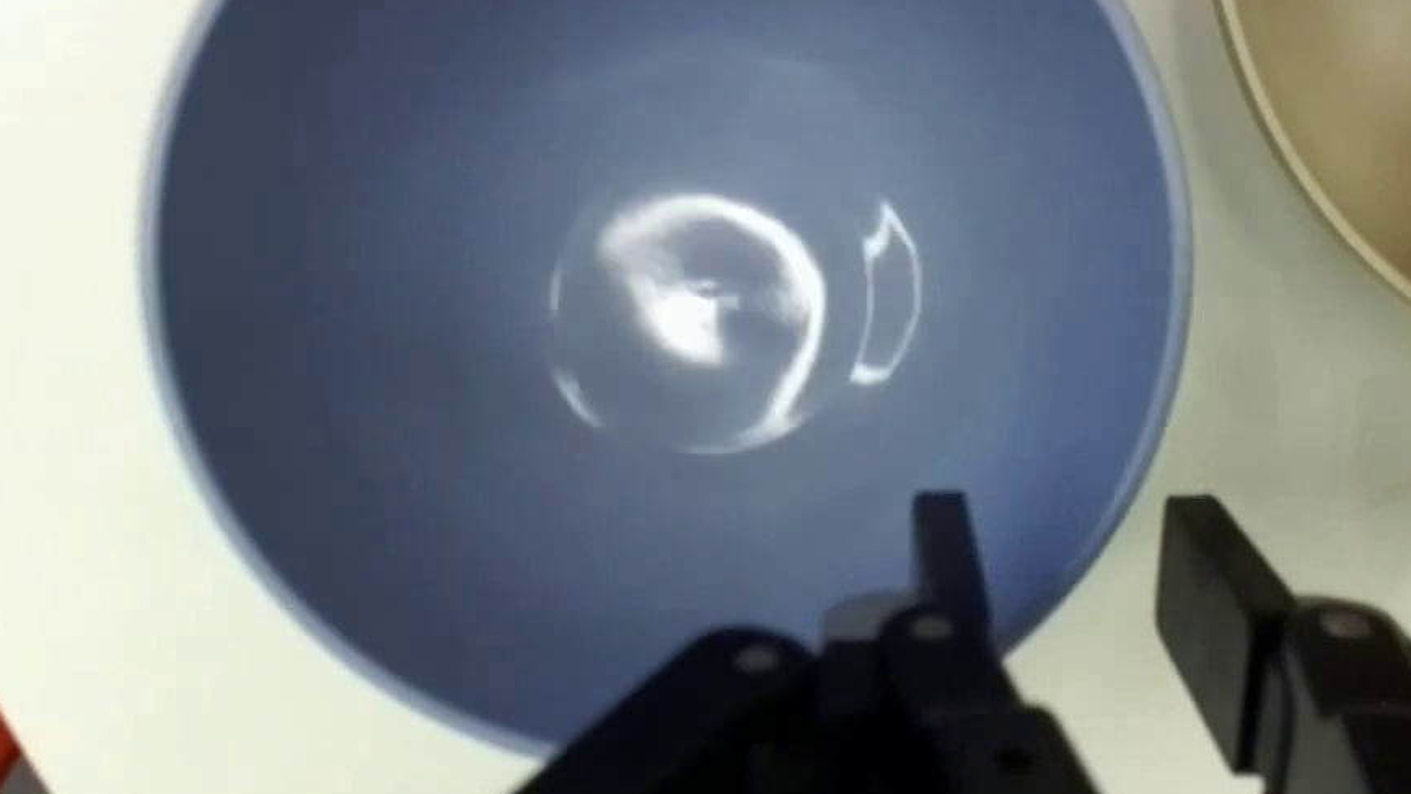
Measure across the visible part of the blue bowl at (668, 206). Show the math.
True size ≈ 15.0 cm
Opposite edges: (149, 299), (1186, 299)
Apparent size = 1186 - 149 = 1037 px
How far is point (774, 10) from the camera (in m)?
0.214
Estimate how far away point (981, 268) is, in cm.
23.0
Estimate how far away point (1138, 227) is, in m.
0.186
